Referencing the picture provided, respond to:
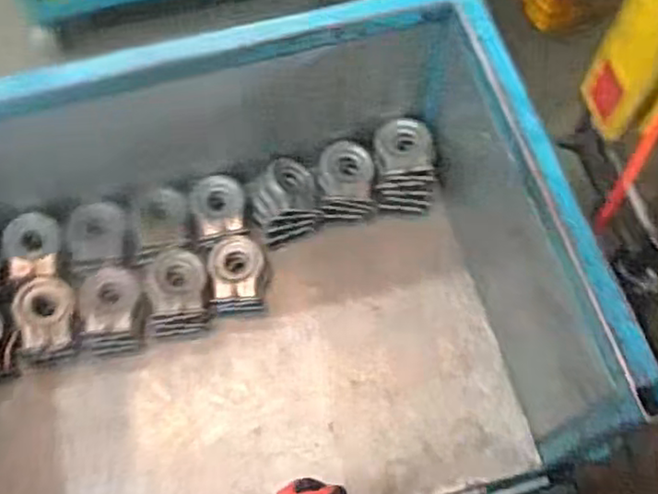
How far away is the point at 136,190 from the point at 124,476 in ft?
1.60

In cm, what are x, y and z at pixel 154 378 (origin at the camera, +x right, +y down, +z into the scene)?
(-28.0, 21.1, 105.8)

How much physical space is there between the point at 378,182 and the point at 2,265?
64.9 centimetres

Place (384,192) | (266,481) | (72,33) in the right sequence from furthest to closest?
1. (72,33)
2. (384,192)
3. (266,481)

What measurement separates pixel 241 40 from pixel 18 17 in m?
1.69

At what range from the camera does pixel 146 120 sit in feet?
3.95

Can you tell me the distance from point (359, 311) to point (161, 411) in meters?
0.36

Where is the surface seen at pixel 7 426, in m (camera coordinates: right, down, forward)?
(-0.497, 0.277, 1.019)

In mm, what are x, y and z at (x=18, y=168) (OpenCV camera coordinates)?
(-529, -134, 1123)

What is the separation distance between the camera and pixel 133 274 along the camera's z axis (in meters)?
1.10

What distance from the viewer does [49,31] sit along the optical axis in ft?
6.74

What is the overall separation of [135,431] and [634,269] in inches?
29.76

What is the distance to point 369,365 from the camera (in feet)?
3.55

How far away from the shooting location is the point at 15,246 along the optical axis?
111.2 cm

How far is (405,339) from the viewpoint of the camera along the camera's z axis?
1.10m

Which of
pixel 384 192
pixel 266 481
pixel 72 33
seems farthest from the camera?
pixel 72 33

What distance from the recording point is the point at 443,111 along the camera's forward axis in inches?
45.06

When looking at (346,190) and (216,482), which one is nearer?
(216,482)

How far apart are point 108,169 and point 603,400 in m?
0.90

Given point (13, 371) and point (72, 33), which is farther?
point (72, 33)

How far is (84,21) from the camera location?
2.10 m

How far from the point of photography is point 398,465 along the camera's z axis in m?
1.00

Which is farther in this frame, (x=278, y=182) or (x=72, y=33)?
(x=72, y=33)
